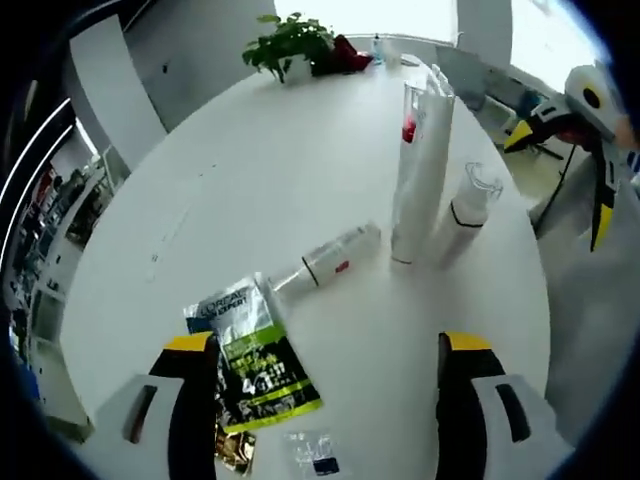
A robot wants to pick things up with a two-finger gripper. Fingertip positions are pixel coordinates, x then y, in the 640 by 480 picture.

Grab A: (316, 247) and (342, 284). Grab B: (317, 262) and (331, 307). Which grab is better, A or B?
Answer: A

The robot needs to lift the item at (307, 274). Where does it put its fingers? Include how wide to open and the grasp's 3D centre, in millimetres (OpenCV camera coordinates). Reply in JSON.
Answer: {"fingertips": [[300, 247], [329, 299]], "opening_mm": 70, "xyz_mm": [-11, 34, 221]}

